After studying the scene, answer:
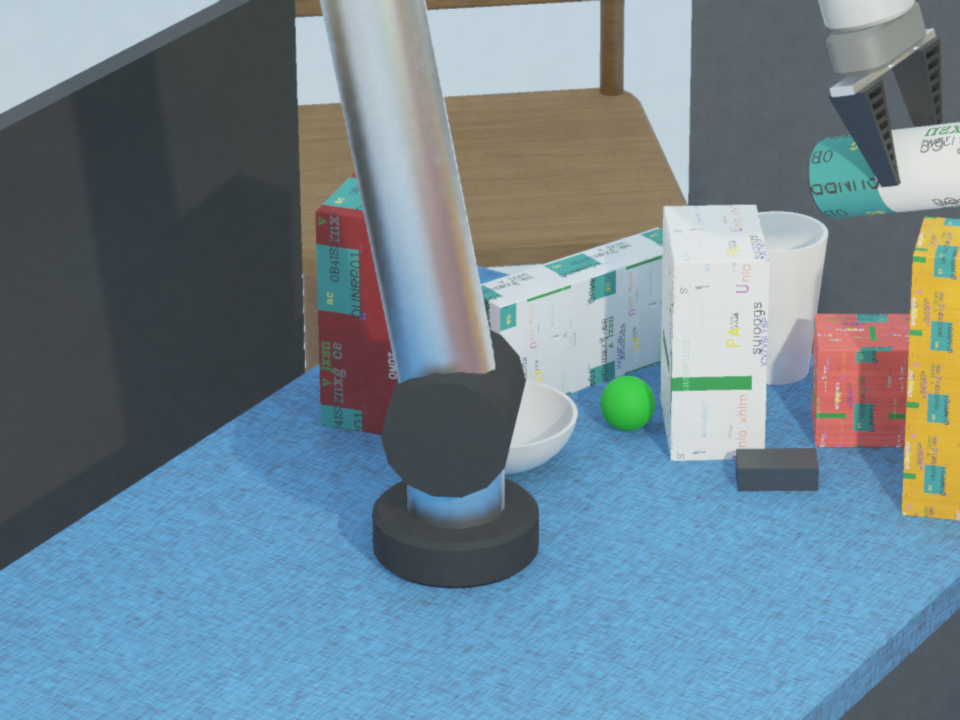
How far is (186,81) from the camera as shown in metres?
3.13

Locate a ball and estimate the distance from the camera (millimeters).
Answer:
[627,403], 2935 millimeters

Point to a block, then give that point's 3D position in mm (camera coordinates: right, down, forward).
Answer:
[777, 469], at (208, 77, 2867)

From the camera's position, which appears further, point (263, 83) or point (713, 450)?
point (263, 83)

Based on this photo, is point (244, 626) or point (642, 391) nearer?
point (244, 626)

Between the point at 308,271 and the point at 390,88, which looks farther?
the point at 308,271

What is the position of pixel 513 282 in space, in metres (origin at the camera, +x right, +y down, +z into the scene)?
(0.024, -0.056, 2.977)

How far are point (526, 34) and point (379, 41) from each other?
3.52 meters

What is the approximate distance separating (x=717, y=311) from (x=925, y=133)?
0.991 ft

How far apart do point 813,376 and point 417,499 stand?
1.177 ft

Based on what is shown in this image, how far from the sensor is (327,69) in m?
5.99

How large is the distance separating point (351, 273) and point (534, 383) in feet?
0.52

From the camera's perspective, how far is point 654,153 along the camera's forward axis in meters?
4.53

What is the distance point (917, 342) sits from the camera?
2.78m

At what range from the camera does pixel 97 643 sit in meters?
2.69

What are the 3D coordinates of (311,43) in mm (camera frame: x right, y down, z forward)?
(-251, -471, 6082)

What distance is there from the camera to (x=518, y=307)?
295.1 cm

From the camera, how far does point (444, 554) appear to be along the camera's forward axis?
2.73 metres

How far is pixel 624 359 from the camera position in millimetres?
3035
